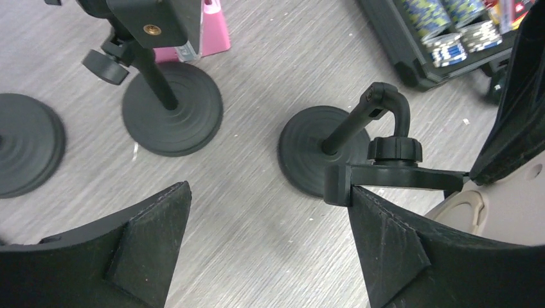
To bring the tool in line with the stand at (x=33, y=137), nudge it left.
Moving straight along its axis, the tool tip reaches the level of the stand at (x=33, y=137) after 11.8cm.
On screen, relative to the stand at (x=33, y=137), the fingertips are lower.
